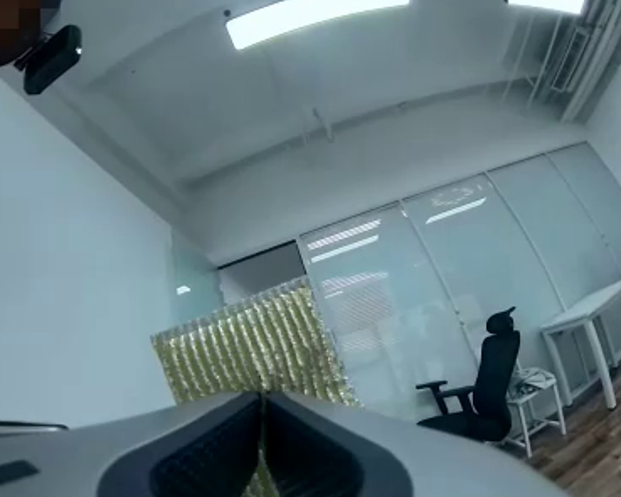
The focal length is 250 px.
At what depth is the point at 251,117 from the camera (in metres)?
2.49

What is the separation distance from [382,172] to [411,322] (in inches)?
64.27

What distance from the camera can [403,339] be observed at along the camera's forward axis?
212.5 cm

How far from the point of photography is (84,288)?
0.93m

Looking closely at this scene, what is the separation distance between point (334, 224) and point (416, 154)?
1.33 metres

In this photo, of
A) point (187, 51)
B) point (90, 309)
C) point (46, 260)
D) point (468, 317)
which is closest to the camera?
point (46, 260)

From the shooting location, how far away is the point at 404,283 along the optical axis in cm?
233.2

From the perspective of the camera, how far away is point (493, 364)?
1549 mm

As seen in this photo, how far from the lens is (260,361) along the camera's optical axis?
11.5 cm

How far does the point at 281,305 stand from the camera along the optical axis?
0.13m

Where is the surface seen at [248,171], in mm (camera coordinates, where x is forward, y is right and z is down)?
(3088, -769, -993)

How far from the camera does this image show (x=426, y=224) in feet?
8.32

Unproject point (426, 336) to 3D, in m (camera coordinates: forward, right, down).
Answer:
(2.104, 1.038, 0.748)

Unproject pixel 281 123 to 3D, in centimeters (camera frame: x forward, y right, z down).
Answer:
(270.1, -29.0, -140.1)

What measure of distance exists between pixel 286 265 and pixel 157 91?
2109mm

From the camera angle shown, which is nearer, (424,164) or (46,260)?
(46,260)

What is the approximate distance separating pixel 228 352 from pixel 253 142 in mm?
2927

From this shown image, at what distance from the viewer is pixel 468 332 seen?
80.88 inches

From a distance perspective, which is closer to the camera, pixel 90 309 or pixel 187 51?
pixel 90 309

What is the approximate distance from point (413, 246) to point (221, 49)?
98.06 inches

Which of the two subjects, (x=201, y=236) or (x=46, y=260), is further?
(x=201, y=236)

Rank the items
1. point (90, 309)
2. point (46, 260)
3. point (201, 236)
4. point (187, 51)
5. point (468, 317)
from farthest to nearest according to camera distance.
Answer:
point (201, 236), point (468, 317), point (187, 51), point (90, 309), point (46, 260)

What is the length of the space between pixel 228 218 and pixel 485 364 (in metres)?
2.86
